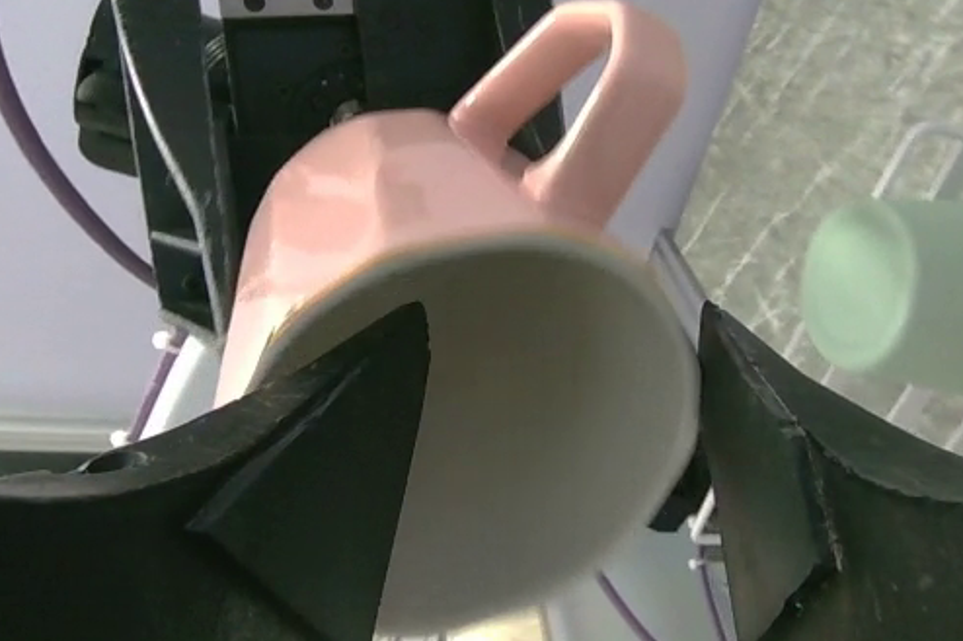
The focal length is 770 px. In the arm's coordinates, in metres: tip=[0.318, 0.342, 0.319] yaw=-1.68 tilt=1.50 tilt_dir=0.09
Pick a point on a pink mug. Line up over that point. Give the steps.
Pink mug: at (560, 402)
Where the gripper would land: (575, 324)
Offset right in the picture ≈ -0.015 m
Offset up in the picture ≈ -0.012 m
Picture right, in the arm's axes = (cos(yaw), sin(yaw)) = (cos(-1.68), sin(-1.68)) = (-0.109, -0.994)
Picture up, in the arm's axes = (-sin(yaw), cos(yaw)) = (0.994, -0.109)
Move = offset right × picture right + offset up × picture up = -0.015 × (-0.109, -0.994) + (-0.012) × (0.994, -0.109) = (-0.010, 0.016) m
Target = tip + move = (0.318, 0.342) + (-0.010, 0.016) = (0.308, 0.358) m
Length of the move = √((-0.010)² + 0.016²) = 0.019 m
Lined up before the move (within 0.02 m)? 0.019 < 0.02, so yes
